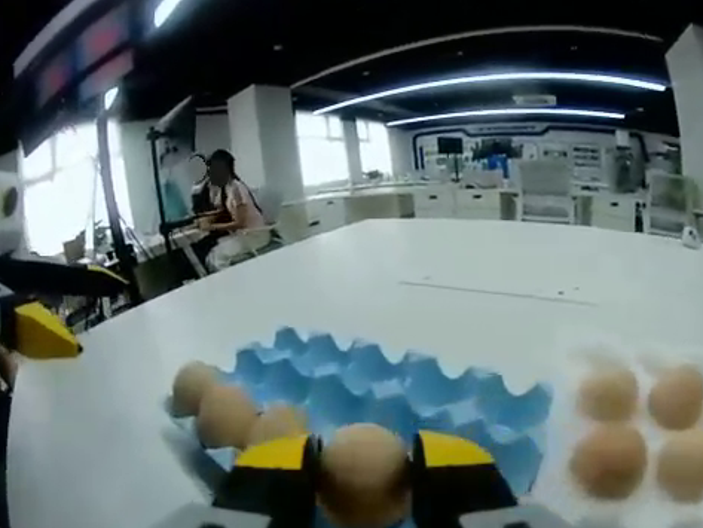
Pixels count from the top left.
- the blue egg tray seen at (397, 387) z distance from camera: 17.2 centimeters
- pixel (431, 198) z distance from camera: 260.7 centimeters
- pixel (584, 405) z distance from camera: 12.5 centimeters
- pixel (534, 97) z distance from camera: 468.2 centimeters
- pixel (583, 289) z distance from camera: 34.4 centimeters
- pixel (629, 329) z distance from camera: 23.0 centimeters
